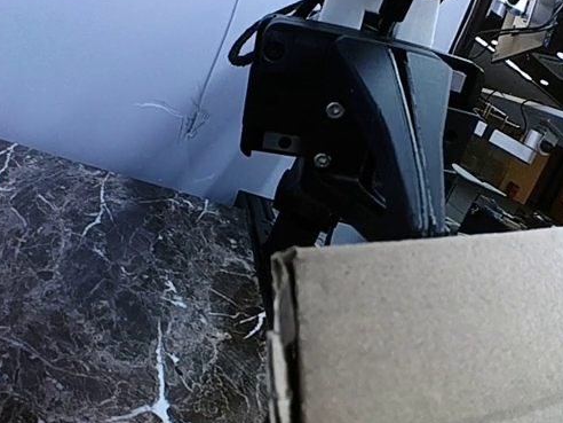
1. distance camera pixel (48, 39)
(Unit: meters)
0.543
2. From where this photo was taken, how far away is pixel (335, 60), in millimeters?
127
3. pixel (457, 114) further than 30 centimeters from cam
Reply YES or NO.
NO.
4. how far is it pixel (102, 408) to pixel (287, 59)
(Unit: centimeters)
26.5
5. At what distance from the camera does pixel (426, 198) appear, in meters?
0.097
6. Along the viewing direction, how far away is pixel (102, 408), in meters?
0.245
